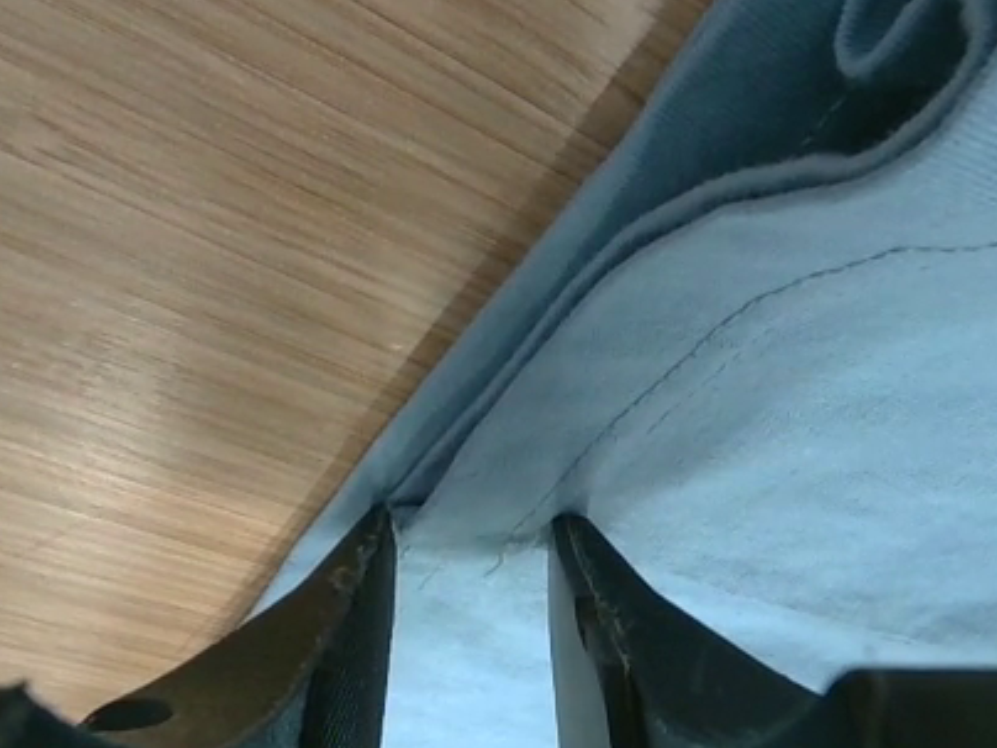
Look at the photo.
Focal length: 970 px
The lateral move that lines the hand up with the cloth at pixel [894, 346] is 2.1 inches to the right.
